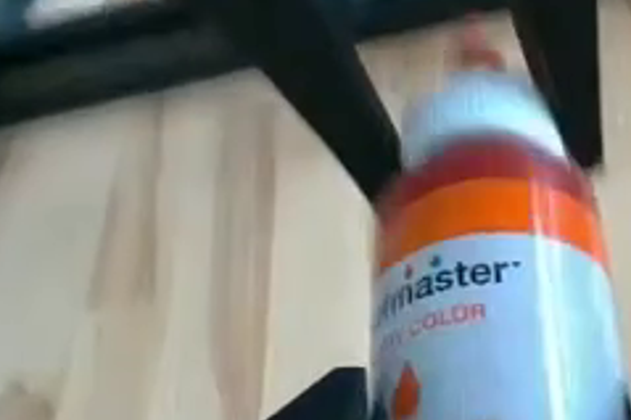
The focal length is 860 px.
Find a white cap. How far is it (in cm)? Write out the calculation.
Position in the image: (487, 104)
Opposite edges: (405, 122), (548, 112)
Apparent size = √((548 - 405)² + (122 - 112)²) = 143 px
True size ≈ 2.2 cm
Depth = focal length · true size / apparent size = 860 · 2.2 / 143 = 13.2 cm
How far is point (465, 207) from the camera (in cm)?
11.5
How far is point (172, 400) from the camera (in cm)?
34.3
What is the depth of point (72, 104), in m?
0.485
